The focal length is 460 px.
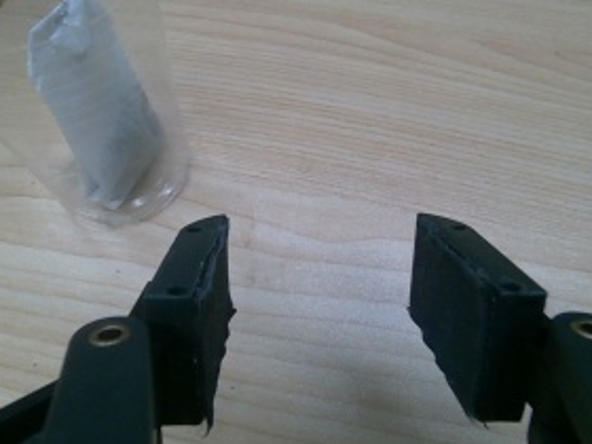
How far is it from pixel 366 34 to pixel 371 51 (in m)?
0.01

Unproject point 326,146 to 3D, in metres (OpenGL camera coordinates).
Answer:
(0.011, 0.028, -0.170)

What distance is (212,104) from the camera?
0.18 meters

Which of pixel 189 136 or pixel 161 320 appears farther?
pixel 189 136

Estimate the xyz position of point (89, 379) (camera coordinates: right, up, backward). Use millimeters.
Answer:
(-26, -20, -57)

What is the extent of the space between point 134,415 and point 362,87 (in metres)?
0.16

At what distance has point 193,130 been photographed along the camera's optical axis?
17.6 centimetres

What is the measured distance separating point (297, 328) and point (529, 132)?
0.11 metres

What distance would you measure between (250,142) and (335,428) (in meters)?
0.10

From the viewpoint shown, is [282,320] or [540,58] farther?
[540,58]

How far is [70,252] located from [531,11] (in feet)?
0.72

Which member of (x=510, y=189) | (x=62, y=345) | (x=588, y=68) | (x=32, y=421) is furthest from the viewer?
(x=588, y=68)

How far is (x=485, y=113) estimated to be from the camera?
177 millimetres

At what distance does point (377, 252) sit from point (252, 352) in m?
0.05

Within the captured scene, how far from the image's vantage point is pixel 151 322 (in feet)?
0.23

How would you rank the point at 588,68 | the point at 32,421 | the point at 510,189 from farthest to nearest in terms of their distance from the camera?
the point at 588,68 → the point at 510,189 → the point at 32,421

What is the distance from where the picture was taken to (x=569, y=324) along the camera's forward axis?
6.9 centimetres

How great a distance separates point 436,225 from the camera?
0.10m

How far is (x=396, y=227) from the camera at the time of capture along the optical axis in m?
0.15

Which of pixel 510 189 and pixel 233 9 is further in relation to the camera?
pixel 233 9

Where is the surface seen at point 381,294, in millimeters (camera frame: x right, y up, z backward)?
(25, -22, -138)

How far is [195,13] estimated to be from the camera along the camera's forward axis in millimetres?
217

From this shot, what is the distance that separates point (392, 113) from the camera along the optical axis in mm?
178
